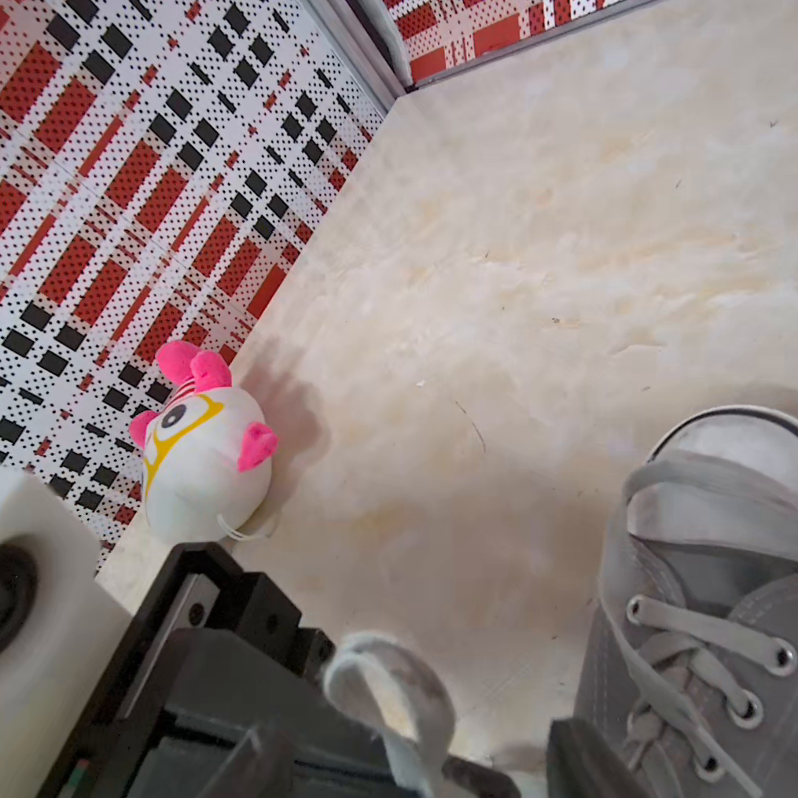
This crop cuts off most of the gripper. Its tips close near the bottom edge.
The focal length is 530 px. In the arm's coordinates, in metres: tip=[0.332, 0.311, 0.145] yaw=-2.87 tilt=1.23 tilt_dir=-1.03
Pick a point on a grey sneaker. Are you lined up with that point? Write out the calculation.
Grey sneaker: at (755, 623)
Where the gripper would land if lowered straight down: (508, 793)
Offset right in the picture: about 0.055 m
Offset up in the picture: about 0.042 m
Picture right, in the arm's axes = (cos(yaw), sin(yaw)) = (cos(-2.87), sin(-2.87)) = (-0.963, -0.268)
Picture up, in the arm's axes = (-sin(yaw), cos(yaw)) = (0.268, -0.963)
Move = offset right * picture right + offset up * picture up = 0.055 * (-0.963, -0.268) + 0.042 * (0.268, -0.963) = (-0.042, -0.055) m
New position = tip + move = (0.332, 0.311) + (-0.042, -0.055) = (0.290, 0.256) m
Length of the move = sqrt((-0.042)^2 + (-0.055)^2) = 0.069 m
Lined up (within 0.02 m)? 0.069 >= 0.02, so no
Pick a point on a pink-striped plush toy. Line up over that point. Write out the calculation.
Pink-striped plush toy: at (205, 439)
Where the gripper would land if lowered straight down: (508, 793)
Offset right in the picture: about -0.232 m
Offset up in the picture: about 0.229 m
Picture right, in the arm's axes = (cos(yaw), sin(yaw)) = (cos(-2.87), sin(-2.87)) = (-0.963, -0.268)
Picture up, in the arm's axes = (-sin(yaw), cos(yaw)) = (0.268, -0.963)
Move = offset right * picture right + offset up * picture up = -0.232 * (-0.963, -0.268) + 0.229 * (0.268, -0.963) = (0.285, -0.158) m
New position = tip + move = (0.332, 0.311) + (0.285, -0.158) = (0.617, 0.153) m
Length of the move = sqrt(0.285^2 + (-0.158)^2) = 0.326 m
Lined up already (within 0.02 m)? 0.326 >= 0.02, so no
